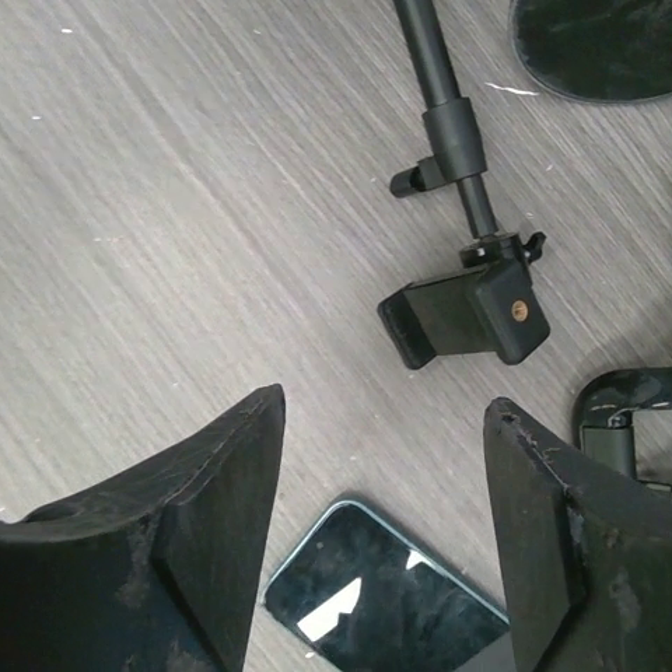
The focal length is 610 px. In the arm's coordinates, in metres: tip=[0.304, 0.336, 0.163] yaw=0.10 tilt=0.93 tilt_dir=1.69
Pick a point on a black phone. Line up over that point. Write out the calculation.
Black phone: pixel (387, 615)
Going straight down, the gripper lands at: (392, 386)
Gap right in the image: about -0.003 m
Gap up in the image: about -0.109 m
Image right, in the arm's axes = (cos(yaw), sin(yaw)) = (cos(0.10), sin(0.10)) = (0.995, 0.100)
Image up, in the arm's axes = (-sin(yaw), cos(yaw)) = (-0.100, 0.995)
Move = gap right * image right + gap up * image up = -0.003 * (0.995, 0.100) + (-0.109) * (-0.100, 0.995) = (0.008, -0.109) m
Goal = tip + move = (0.304, 0.336) + (0.008, -0.109) = (0.312, 0.227) m
Length of the move = sqrt(0.008^2 + (-0.109)^2) = 0.109 m
Lined up before the move (within 0.02 m)? 0.109 >= 0.02, so no
